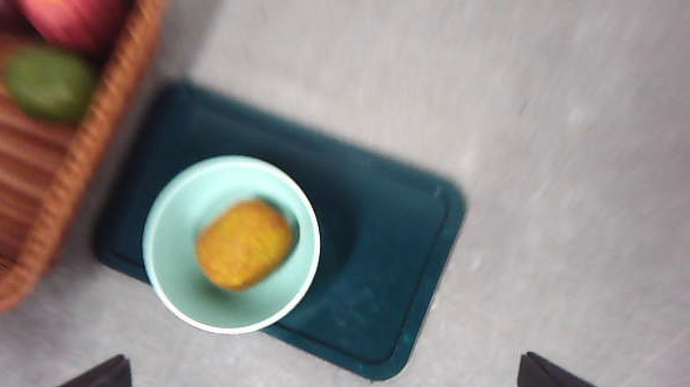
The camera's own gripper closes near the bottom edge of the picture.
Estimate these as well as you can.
Which side of the fingers is the orange-brown fruit on, and how far over (millimetres)? Format: JSON Count right as positive.
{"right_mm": -56}
Compared with the jaws, is the mint-green bowl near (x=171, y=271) on the left or the right? Format: JSON
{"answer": "left"}
Estimate the left/right move needed to align the gripper with the dark rectangular tray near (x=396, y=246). In millimetres, please. Format: JSON Use signs: + is right.
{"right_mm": 55}
Along the approach direction, how far must the gripper still advance to reach the orange-brown fruit (millimetres)? Format: JSON
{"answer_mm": 241}
